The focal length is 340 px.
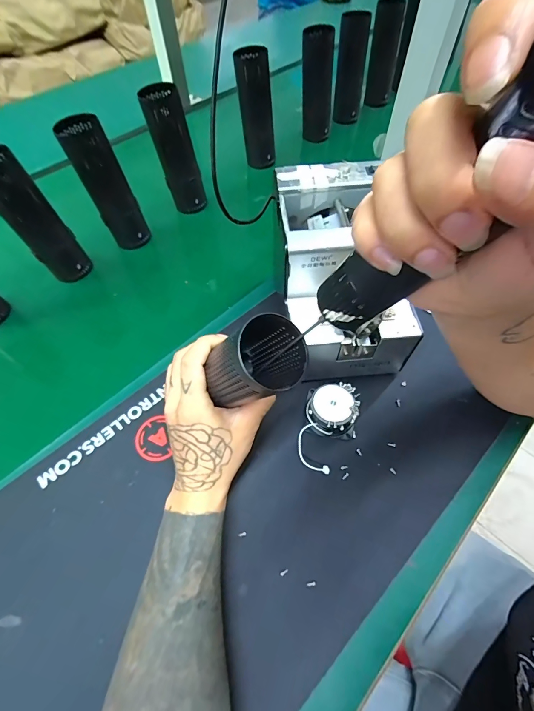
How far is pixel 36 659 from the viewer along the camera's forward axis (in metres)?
0.260

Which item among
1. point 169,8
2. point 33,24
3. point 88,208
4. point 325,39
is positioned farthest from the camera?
point 33,24

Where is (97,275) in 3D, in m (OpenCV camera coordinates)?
(-0.271, -0.128, 0.538)

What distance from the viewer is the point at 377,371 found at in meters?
0.380

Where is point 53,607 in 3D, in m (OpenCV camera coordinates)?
(-0.178, 0.210, 0.279)

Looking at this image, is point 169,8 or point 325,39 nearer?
point 325,39

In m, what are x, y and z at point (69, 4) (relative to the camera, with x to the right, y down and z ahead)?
(-0.815, -1.450, 1.386)

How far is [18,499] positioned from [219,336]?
0.256m

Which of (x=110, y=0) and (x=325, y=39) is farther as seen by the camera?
(x=110, y=0)

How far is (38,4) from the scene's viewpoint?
133.5cm

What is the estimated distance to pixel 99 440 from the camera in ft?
1.155

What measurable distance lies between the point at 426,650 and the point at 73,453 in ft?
1.417

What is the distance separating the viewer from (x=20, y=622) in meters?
0.275

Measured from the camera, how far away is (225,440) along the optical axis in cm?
27.3

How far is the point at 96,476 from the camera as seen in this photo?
0.333 metres

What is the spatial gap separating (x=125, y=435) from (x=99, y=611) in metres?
0.149

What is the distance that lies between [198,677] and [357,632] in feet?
0.422

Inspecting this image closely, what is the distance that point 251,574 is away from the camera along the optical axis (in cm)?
28.0

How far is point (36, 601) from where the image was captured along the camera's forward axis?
282mm

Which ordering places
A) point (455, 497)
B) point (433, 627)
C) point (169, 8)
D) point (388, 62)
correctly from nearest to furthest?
point (455, 497) < point (433, 627) < point (169, 8) < point (388, 62)

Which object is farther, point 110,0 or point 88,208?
point 110,0

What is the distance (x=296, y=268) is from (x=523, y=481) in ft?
3.993

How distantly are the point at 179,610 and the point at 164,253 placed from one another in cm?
51.9
